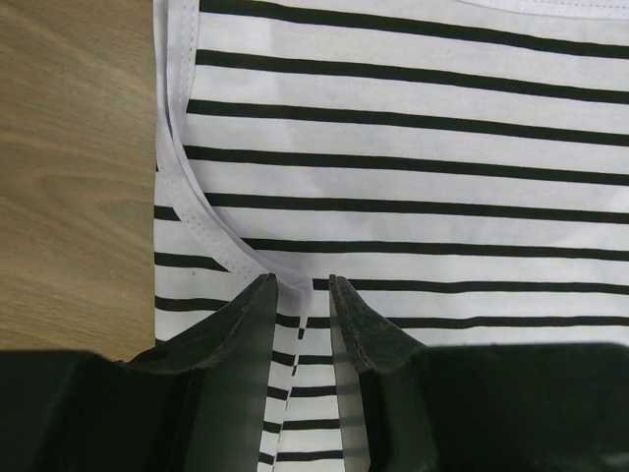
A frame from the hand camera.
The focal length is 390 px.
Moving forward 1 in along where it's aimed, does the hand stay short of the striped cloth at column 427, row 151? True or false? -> true
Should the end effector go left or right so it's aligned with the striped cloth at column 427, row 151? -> right
